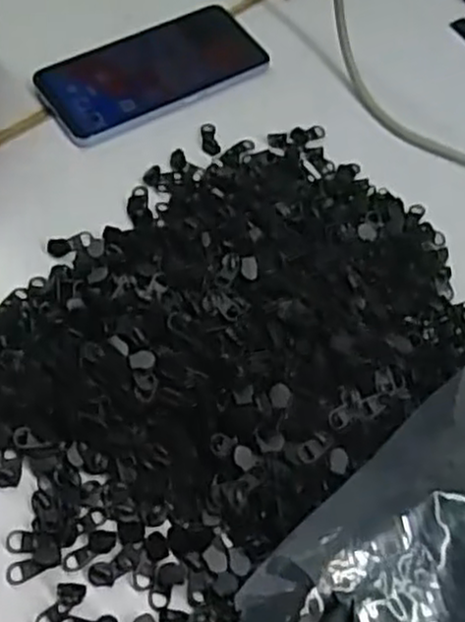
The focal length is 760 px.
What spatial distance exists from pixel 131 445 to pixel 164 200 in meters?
0.172

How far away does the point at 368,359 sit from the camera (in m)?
0.412

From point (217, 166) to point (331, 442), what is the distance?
0.663ft

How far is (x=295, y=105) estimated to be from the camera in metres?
0.538

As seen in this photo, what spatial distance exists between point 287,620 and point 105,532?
0.097 meters

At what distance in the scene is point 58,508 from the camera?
14.96 inches

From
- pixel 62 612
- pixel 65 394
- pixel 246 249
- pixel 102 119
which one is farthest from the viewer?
pixel 102 119

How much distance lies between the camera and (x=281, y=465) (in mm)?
392

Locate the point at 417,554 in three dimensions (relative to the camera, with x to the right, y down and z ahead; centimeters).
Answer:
(7.2, 9.5, 30.5)

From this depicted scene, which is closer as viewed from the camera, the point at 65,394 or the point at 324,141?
the point at 65,394

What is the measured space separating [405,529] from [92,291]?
212 millimetres

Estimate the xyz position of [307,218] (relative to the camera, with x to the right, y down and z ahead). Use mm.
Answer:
(46, -57, 470)

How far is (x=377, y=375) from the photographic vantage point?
0.412m

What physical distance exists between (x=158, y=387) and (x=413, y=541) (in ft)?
0.494

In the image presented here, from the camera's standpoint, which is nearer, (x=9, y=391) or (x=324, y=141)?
(x=9, y=391)

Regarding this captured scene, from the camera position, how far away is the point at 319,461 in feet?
1.276

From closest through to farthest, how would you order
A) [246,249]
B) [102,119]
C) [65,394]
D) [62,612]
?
[62,612] → [65,394] → [246,249] → [102,119]

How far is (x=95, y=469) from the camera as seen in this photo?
396mm

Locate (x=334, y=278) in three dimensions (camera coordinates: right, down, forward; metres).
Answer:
(0.058, -0.019, 0.432)

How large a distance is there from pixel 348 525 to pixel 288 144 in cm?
29.1

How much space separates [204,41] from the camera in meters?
0.548

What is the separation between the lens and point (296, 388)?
1.294 ft

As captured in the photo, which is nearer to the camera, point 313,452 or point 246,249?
point 313,452
